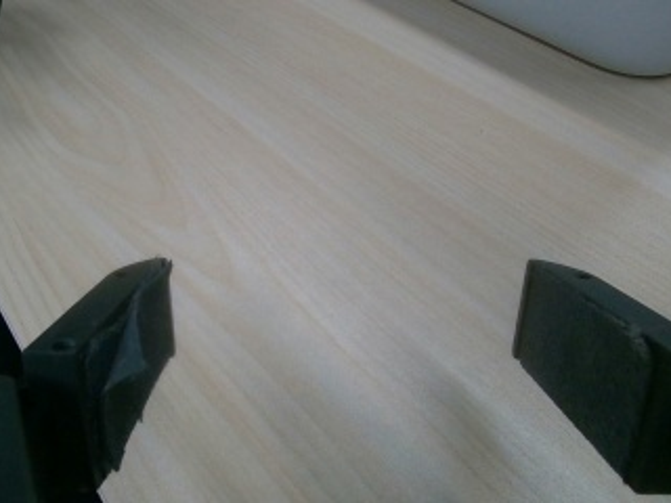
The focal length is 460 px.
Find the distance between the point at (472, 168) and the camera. ~17.4 centimetres
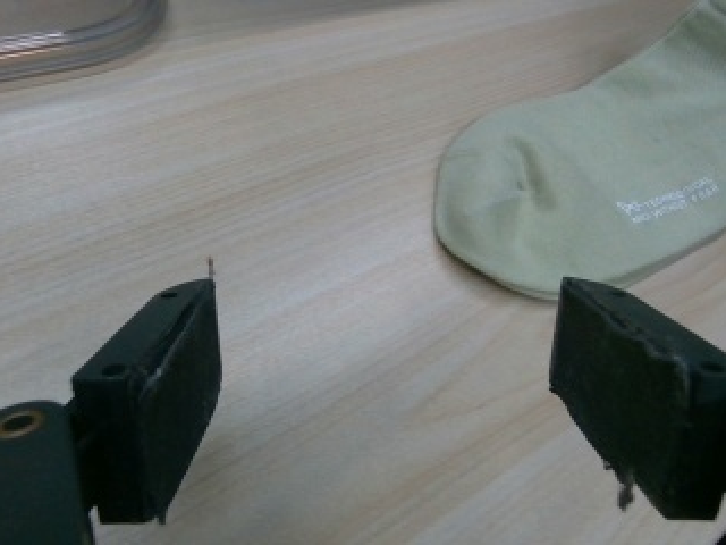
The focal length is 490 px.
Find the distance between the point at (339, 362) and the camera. ~12.9 centimetres
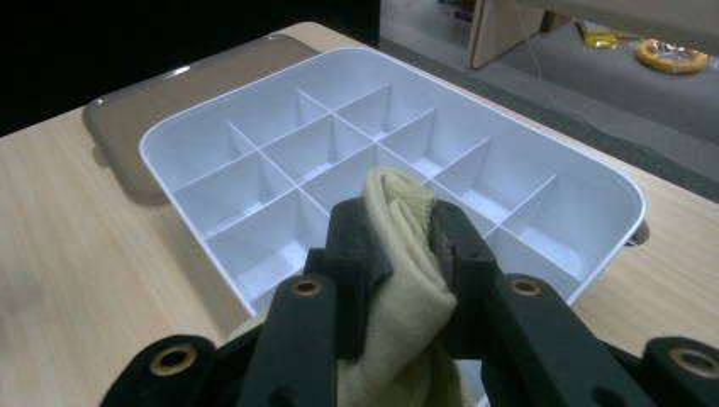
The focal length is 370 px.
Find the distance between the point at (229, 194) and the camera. ~31.7 centimetres
